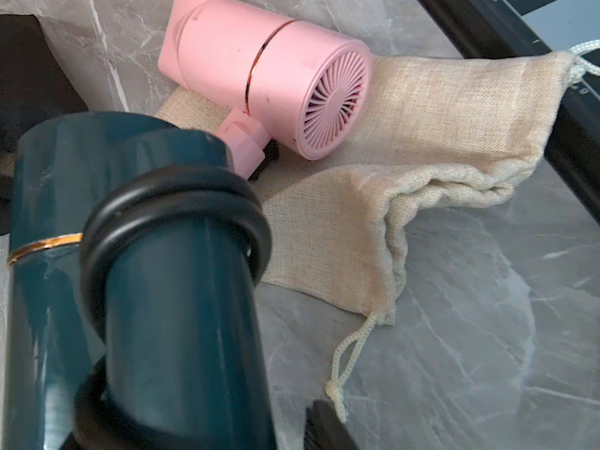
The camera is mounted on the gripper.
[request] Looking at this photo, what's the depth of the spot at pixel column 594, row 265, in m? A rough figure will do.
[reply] 0.25 metres
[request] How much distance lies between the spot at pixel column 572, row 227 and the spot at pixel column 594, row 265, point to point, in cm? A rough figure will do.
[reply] 2 centimetres
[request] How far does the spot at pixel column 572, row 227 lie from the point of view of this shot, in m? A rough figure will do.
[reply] 0.25 metres
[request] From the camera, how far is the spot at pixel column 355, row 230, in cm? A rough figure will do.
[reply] 23 centimetres
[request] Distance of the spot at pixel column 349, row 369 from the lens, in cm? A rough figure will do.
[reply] 24 centimetres
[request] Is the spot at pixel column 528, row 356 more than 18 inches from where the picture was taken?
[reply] No
